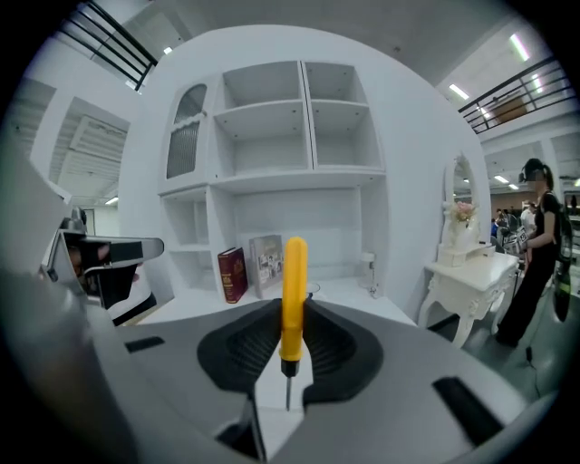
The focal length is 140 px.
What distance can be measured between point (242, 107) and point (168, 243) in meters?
0.699

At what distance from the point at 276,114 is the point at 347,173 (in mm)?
419

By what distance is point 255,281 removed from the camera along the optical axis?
0.577 m

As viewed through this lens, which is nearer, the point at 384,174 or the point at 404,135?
the point at 384,174

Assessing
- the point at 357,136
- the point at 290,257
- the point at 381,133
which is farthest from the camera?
the point at 357,136

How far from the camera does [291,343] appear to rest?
0.309 ft

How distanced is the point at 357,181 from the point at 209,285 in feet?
3.064

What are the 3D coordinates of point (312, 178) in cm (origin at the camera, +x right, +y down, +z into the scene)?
(7.9, -21.4, 53.5)

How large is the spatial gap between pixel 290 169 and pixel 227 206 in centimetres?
38.2

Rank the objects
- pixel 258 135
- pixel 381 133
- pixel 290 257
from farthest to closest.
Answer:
pixel 258 135
pixel 381 133
pixel 290 257

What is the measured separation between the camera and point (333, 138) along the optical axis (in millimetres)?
675

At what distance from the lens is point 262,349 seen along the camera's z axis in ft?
0.248

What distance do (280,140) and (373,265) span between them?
0.814 m

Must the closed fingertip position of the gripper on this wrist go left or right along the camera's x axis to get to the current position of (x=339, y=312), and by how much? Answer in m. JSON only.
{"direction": "right", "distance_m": 0.038}

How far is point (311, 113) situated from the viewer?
439 millimetres

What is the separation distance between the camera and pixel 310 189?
2.338 feet

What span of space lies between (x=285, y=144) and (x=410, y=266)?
1.106 metres

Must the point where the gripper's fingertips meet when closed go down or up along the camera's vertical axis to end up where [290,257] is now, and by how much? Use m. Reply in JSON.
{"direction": "up", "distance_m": 0.032}

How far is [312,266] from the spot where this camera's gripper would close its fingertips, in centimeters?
67.1

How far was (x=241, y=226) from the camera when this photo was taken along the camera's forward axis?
74.2 cm

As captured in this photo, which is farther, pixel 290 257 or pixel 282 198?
pixel 282 198

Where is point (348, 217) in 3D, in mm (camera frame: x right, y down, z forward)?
(306, -79, 721)

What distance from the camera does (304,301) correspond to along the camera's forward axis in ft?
0.331

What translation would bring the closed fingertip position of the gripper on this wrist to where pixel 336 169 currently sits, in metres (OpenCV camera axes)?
(0.166, -0.276, 0.352)

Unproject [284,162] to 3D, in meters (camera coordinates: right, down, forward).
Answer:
(-0.047, -0.372, 0.695)

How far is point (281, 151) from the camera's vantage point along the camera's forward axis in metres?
0.689

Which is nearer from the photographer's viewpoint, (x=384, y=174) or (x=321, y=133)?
(x=384, y=174)
